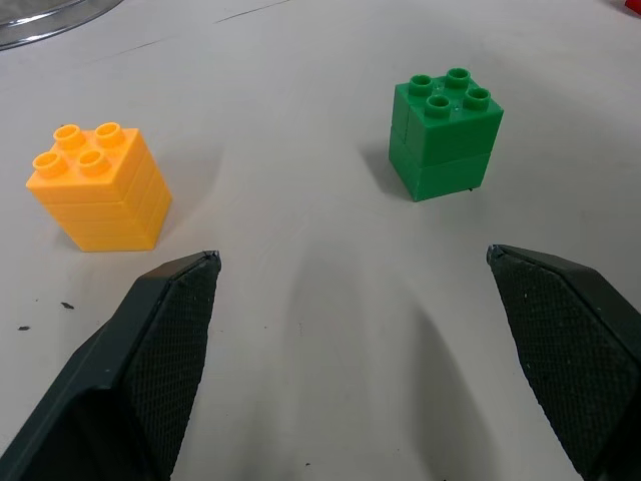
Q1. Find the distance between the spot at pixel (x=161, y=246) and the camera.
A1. 16.2 cm or so.

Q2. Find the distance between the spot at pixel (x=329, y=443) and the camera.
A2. 10.9 cm or so.

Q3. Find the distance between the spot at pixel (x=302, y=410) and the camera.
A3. 11.5 cm or so.

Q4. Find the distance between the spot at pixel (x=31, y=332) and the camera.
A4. 13.9 cm or so.

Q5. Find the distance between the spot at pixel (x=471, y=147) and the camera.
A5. 15.1 cm or so.

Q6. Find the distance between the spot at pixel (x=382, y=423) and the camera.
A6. 11.1 cm or so.

